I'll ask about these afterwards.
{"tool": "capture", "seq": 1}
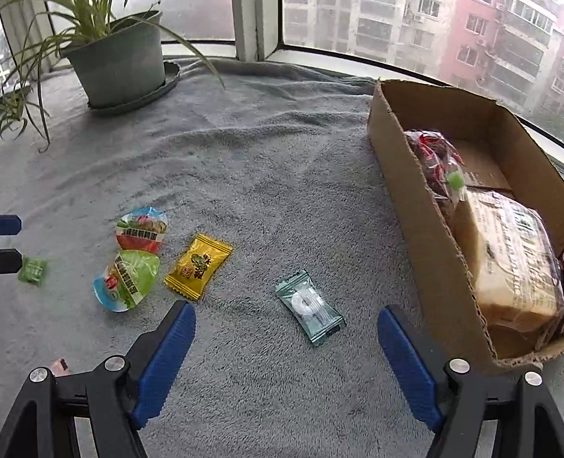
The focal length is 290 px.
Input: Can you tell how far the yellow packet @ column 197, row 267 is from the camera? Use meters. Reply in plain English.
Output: 0.183 m.
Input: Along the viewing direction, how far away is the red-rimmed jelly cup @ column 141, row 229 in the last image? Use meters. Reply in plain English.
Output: Depth: 0.192 m.
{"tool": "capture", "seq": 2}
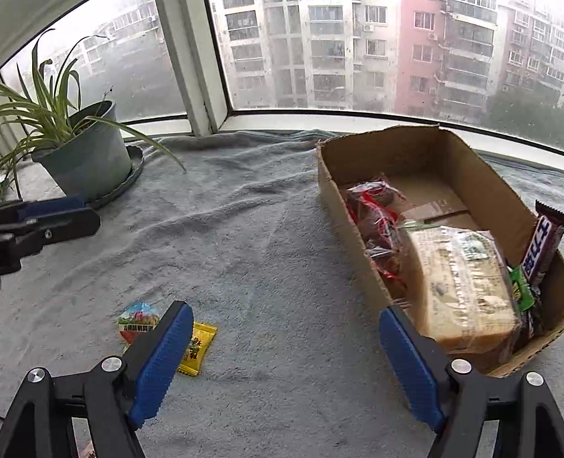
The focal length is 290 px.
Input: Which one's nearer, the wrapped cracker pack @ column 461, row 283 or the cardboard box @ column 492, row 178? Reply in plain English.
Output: The wrapped cracker pack is nearer.
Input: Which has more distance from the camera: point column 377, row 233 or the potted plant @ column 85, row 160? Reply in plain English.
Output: Looks like the potted plant @ column 85, row 160.
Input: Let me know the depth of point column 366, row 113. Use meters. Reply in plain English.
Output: Approximately 0.391 m.
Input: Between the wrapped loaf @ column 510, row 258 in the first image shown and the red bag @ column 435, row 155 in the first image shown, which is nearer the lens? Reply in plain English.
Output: That would be the wrapped loaf.
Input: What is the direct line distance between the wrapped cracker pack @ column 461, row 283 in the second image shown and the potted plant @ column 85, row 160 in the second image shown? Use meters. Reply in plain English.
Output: Estimated: 0.433 m.
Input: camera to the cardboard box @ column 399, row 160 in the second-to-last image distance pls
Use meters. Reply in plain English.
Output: That's 0.194 m.
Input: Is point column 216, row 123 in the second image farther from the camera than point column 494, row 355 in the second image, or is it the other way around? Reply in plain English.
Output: Point column 216, row 123 in the second image is the more distant one.
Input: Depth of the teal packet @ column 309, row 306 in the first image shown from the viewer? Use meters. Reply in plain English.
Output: The teal packet @ column 309, row 306 in the first image shown sits about 0.172 m away.
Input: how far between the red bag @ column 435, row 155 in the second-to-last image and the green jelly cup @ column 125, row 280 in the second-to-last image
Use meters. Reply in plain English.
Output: The distance is about 0.241 m.
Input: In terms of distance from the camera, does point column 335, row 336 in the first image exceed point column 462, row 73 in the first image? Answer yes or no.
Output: No.
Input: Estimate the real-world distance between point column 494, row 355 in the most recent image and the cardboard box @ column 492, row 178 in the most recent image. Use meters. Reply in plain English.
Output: They're about 0.176 m apart.
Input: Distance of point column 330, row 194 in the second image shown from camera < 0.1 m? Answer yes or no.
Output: No.
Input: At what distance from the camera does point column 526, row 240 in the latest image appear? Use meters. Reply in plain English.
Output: I'd say 0.196 m.
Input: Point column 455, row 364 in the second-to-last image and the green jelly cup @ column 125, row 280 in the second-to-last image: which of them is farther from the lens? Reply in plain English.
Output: Farther: the green jelly cup @ column 125, row 280 in the second-to-last image
